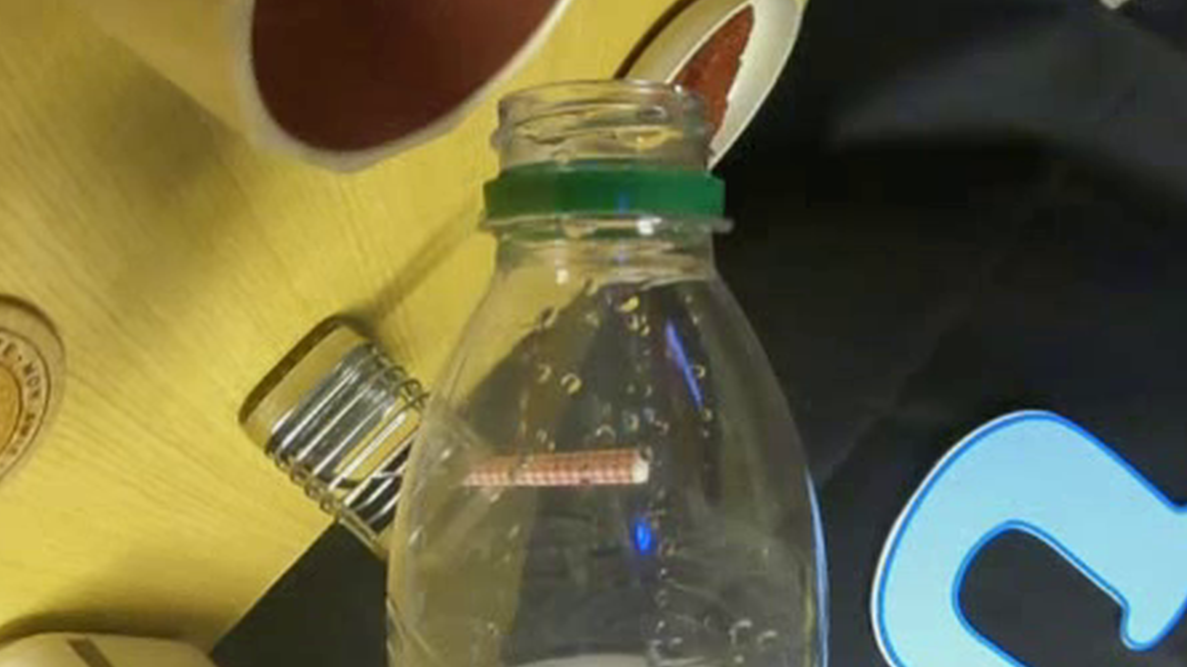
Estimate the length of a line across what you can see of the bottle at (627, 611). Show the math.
True size ≈ 5.5 cm
Edges: (391, 618), (823, 606)
Size in the image = sqrt((823 - 391)^2 + (618 - 606)^2) = 432 px
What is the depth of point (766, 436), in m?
0.105
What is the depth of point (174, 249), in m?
0.266
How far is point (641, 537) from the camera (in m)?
0.096
